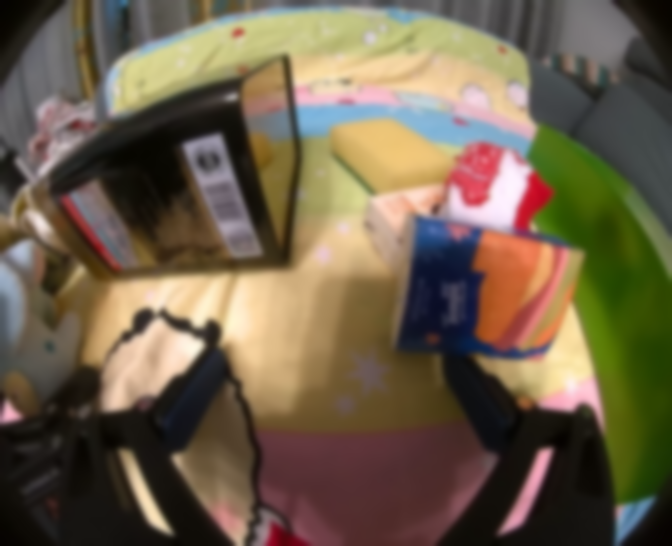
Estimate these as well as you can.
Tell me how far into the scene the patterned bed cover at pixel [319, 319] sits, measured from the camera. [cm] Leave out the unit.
11.9
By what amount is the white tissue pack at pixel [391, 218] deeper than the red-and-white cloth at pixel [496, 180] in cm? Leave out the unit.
2.9
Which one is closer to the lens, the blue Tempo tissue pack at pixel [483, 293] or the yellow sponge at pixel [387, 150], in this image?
blue Tempo tissue pack
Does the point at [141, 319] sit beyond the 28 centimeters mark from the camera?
No.
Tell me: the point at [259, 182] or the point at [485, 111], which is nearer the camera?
point at [259, 182]
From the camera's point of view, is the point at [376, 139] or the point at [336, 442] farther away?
point at [376, 139]
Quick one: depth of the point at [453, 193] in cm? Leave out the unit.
9.6
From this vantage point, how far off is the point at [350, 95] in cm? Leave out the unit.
32.5
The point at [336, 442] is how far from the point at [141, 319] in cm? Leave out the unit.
12.2
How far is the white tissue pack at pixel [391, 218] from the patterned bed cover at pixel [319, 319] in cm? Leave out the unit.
6.0
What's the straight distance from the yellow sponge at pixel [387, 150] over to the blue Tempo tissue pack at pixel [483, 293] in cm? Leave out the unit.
12.7
